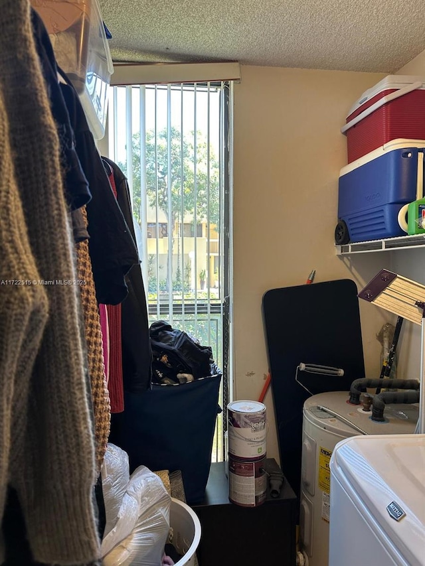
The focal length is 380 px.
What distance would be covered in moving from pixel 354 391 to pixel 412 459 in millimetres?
659

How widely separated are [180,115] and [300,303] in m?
1.04

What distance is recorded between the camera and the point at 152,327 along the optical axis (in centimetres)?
165

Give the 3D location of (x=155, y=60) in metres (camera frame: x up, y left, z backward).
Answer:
(1.01, 0.26, -1.73)

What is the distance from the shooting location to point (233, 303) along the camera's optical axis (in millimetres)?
1817

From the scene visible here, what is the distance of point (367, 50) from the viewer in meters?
1.66

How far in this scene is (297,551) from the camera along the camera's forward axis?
1.64m

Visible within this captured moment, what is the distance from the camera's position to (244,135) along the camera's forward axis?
180 centimetres

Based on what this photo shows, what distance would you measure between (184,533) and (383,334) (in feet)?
4.17

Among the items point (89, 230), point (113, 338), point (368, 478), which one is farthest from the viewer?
point (113, 338)

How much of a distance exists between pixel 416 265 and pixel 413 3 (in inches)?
40.1

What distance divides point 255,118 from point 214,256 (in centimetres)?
69

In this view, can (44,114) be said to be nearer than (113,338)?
Yes

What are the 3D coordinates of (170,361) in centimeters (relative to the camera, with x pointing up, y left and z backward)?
(-32, 17, -151)

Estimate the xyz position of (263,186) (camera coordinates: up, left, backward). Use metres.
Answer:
(0.46, -0.25, -1.83)

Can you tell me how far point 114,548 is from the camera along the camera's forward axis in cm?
101

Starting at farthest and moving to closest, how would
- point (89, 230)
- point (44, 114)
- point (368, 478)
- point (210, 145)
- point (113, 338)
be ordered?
1. point (210, 145)
2. point (113, 338)
3. point (368, 478)
4. point (89, 230)
5. point (44, 114)

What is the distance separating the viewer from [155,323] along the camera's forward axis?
167 centimetres

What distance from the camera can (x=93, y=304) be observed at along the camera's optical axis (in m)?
0.67

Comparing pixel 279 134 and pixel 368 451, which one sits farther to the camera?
pixel 279 134

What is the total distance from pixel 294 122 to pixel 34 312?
1.78 metres

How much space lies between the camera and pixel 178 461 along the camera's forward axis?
1.48m

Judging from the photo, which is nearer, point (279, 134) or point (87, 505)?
point (87, 505)
